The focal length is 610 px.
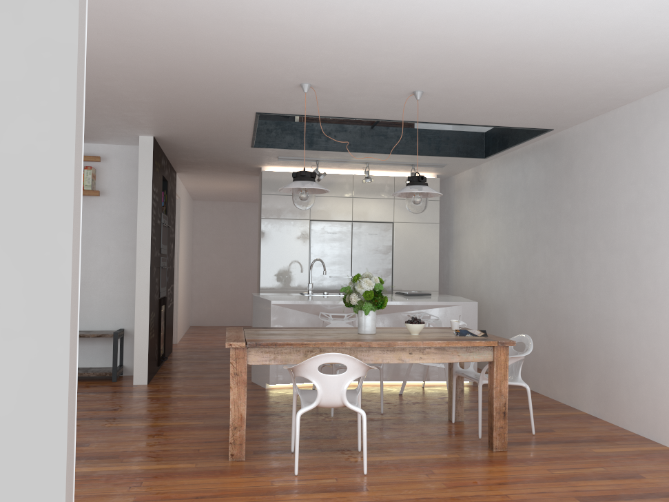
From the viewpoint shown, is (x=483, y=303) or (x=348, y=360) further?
(x=483, y=303)

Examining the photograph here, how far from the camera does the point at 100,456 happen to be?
12.5ft

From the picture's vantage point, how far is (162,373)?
22.3ft

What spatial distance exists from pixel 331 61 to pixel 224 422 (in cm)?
278

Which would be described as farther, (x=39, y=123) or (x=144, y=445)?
(x=144, y=445)

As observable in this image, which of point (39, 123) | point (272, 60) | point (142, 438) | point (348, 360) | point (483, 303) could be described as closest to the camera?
point (39, 123)

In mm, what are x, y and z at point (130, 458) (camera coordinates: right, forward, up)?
(-1267, 3800, -1286)

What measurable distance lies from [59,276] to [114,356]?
4.74 metres

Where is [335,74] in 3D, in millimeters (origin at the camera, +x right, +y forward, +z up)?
(5, 4137, 1191)

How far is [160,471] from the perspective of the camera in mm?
3564

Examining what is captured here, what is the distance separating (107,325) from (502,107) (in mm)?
4607

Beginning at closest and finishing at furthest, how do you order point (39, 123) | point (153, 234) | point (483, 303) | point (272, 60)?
point (39, 123)
point (272, 60)
point (153, 234)
point (483, 303)

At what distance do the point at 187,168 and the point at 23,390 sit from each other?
21.9 feet

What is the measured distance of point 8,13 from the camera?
6.05 ft

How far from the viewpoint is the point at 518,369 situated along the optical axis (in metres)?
4.60

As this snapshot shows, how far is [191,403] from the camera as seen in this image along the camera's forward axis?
535 cm

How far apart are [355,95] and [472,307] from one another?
2.73 meters

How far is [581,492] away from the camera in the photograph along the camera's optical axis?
3.32 m

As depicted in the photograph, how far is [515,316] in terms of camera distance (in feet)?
21.5

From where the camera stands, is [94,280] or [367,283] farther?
[94,280]

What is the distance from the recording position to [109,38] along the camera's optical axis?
355 centimetres

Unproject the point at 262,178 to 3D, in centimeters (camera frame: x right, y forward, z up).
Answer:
(-93, 789, 93)

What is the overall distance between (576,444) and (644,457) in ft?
1.42
